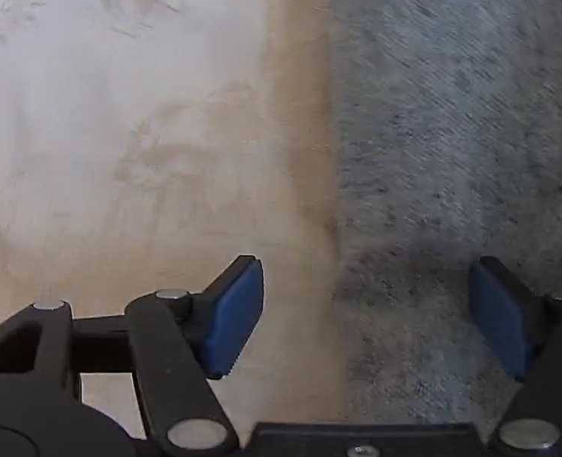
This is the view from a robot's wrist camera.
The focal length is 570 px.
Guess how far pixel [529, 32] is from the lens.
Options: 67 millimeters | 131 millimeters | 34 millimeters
131 millimeters
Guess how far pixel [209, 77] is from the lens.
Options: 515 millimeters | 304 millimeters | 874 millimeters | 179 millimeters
179 millimeters
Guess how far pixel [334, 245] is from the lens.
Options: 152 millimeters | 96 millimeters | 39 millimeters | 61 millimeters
152 millimeters
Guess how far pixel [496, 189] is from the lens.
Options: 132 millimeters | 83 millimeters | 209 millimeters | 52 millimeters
132 millimeters
